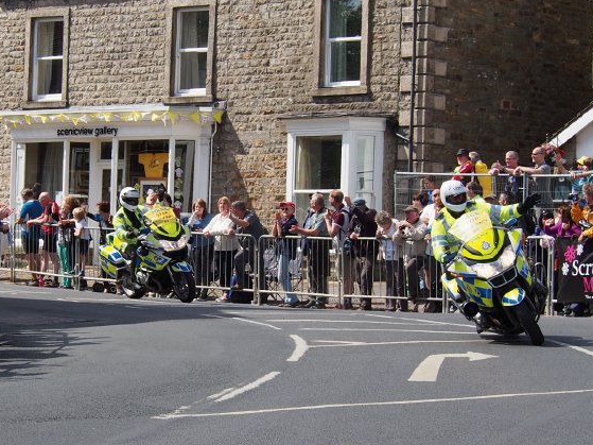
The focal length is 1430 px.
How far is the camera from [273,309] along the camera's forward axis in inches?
888

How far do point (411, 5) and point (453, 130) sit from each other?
2798mm

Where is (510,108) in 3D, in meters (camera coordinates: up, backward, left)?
(2.54, -32.56, -4.80)

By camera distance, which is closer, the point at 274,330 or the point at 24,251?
the point at 274,330

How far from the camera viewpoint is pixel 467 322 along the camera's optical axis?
64.4 ft

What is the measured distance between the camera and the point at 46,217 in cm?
2910

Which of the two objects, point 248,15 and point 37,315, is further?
point 248,15

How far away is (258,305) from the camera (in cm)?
2403

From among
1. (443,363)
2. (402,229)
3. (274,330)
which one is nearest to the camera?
(443,363)

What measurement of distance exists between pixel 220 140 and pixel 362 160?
402cm

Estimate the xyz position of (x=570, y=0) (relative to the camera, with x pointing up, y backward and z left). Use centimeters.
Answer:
(517, -3395, -637)

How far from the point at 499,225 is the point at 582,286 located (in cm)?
542

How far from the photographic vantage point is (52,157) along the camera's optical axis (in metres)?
36.6

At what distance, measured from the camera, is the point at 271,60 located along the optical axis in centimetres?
3240

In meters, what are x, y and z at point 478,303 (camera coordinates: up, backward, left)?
(-0.91, -16.32, -2.06)

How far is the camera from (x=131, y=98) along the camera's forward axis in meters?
34.6

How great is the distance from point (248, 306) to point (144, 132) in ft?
38.7

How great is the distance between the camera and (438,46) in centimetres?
3062

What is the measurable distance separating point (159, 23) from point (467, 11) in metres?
7.44

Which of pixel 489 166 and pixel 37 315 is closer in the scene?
pixel 37 315

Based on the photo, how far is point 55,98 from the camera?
3602 centimetres

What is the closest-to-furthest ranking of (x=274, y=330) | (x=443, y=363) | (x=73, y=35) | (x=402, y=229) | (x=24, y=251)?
(x=443, y=363)
(x=274, y=330)
(x=402, y=229)
(x=24, y=251)
(x=73, y=35)

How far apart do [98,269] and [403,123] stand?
7.54 meters
